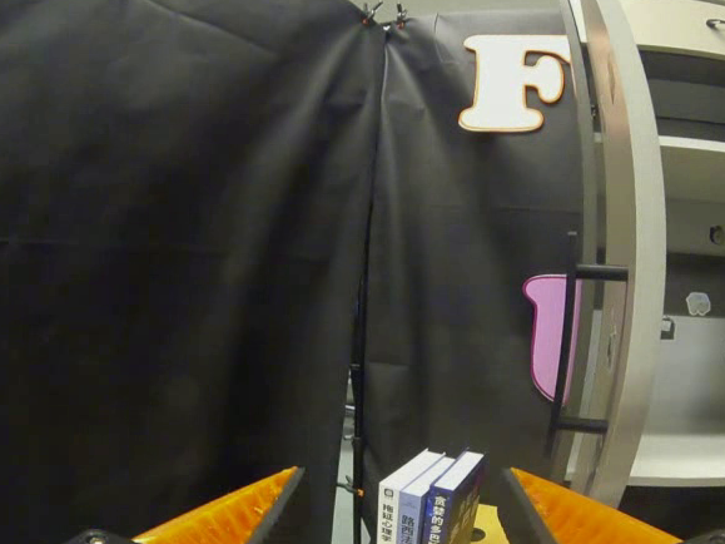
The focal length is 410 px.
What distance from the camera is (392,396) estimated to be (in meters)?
0.785

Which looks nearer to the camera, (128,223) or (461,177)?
(128,223)

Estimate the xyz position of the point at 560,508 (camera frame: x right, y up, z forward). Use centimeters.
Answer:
(6.1, -8.4, 9.4)

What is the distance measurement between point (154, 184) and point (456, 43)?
0.768m

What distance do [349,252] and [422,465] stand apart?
1.478 ft

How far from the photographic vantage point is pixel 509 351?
0.718 meters

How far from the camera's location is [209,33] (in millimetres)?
459

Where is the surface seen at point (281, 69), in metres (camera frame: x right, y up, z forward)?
(-0.148, 0.392, 0.596)

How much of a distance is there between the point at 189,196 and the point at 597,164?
0.514 m

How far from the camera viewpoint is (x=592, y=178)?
38.3 centimetres

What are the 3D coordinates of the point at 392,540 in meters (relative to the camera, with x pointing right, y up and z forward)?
(0.033, -0.474, 0.494)

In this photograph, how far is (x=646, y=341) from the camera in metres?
0.147

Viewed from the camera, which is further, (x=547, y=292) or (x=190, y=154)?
(x=547, y=292)

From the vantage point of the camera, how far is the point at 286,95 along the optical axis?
0.617m

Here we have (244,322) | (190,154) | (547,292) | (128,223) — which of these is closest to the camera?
(128,223)

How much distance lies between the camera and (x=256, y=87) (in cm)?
55.7

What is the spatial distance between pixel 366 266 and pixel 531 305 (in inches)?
13.23

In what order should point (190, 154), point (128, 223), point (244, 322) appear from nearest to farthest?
point (128, 223), point (190, 154), point (244, 322)

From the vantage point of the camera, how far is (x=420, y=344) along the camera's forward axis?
79.3cm

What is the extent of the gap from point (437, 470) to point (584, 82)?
0.669m

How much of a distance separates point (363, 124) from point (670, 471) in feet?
2.792

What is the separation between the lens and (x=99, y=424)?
386mm

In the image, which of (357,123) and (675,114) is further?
(357,123)
